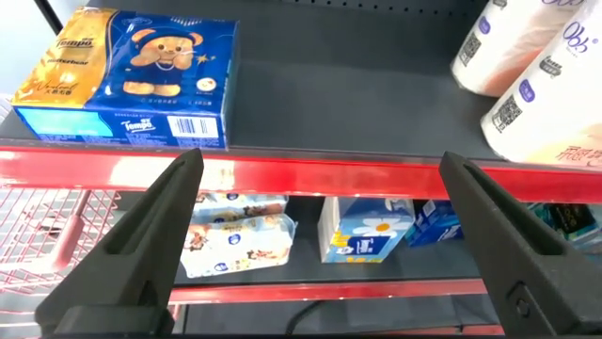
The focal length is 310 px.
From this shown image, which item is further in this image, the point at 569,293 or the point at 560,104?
the point at 560,104

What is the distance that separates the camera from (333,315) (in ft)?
3.193

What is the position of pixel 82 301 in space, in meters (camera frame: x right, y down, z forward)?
(-0.046, 0.027, 0.064)

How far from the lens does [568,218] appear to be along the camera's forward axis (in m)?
0.645

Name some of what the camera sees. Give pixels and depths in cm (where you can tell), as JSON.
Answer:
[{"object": "packs", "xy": [536, 85], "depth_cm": 27.0}, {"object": "blue box", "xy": [141, 75], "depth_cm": 26.1}, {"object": "red wire cart", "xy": [47, 227]}, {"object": "shelf lip", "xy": [310, 175], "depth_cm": 30.2}]

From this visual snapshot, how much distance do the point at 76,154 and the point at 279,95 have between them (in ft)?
0.666

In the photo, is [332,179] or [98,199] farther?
[98,199]

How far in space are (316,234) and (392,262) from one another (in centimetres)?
18.2

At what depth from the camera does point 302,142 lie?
306 mm

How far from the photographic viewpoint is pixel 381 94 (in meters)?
0.365

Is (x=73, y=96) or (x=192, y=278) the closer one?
(x=73, y=96)

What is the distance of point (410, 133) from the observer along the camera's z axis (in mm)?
333

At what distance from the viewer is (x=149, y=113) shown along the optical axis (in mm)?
245

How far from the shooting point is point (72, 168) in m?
0.278

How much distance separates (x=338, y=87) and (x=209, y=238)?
1.212 feet

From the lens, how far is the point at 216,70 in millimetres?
275

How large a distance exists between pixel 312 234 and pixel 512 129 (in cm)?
47.2

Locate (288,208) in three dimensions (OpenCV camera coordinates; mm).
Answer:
(-27, 85, 724)
